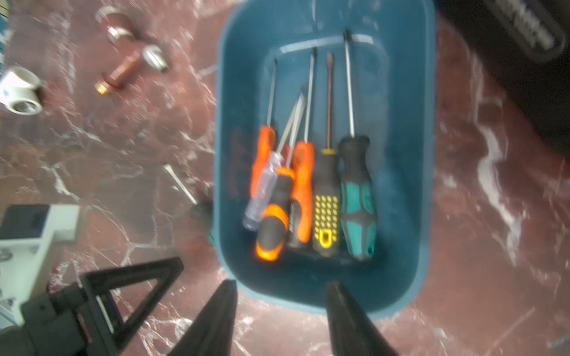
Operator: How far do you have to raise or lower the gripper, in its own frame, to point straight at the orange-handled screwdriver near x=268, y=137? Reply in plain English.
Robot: It's 2.6 centimeters up.
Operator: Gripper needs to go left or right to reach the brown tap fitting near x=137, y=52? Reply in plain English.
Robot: Hmm, left.
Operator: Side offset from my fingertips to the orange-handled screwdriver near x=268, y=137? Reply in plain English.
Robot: About 1.5 centimeters to the left, I think.
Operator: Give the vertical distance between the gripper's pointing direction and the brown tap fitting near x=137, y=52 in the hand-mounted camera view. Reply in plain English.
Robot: Shift 10.6 centimeters up to line up.
